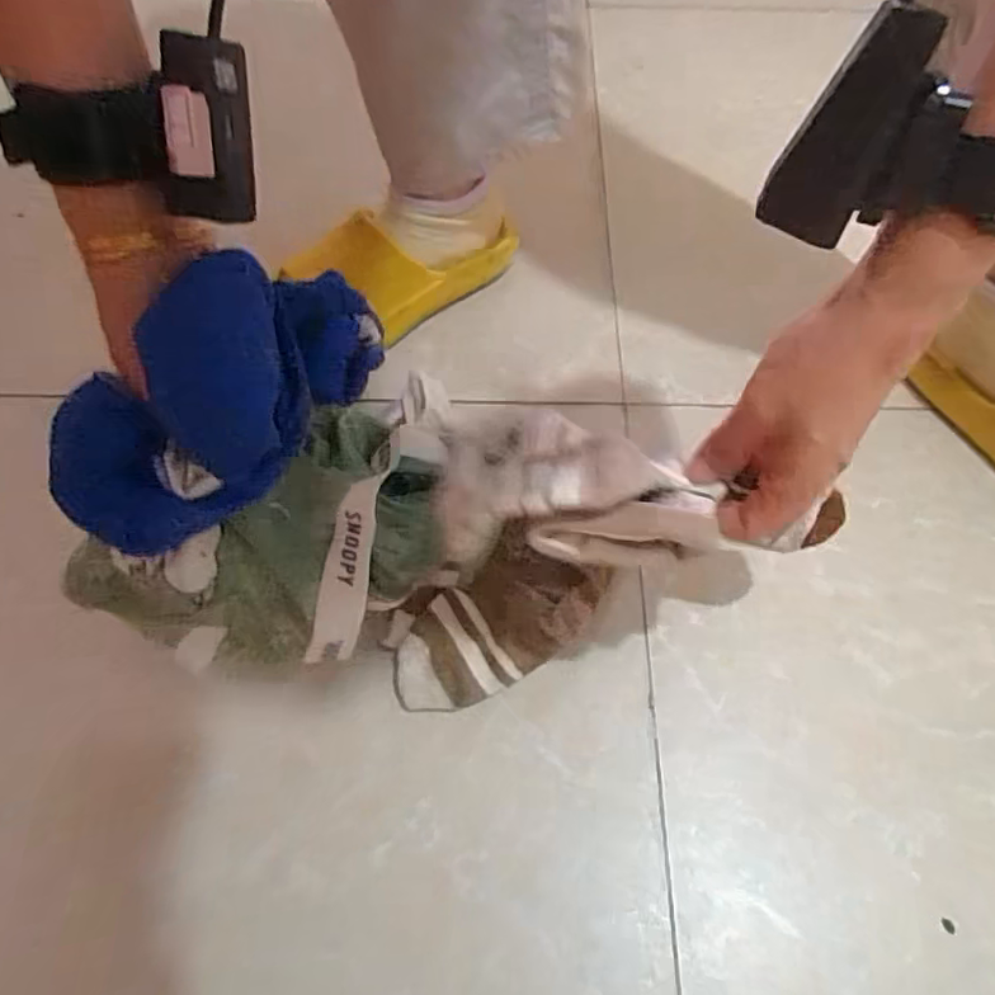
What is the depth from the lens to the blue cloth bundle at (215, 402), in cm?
32.8
